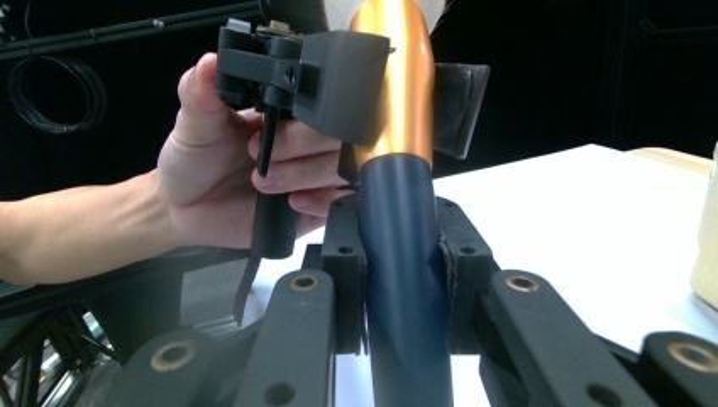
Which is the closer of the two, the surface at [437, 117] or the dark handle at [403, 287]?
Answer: That's the dark handle at [403, 287].
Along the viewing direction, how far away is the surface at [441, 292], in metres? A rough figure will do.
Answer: I'd estimate 0.07m.
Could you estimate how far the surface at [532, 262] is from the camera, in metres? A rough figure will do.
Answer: I'd estimate 0.32m.
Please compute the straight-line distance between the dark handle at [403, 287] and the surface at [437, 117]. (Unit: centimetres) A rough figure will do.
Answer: Estimated: 6cm.
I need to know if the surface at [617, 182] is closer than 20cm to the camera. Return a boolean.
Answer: False
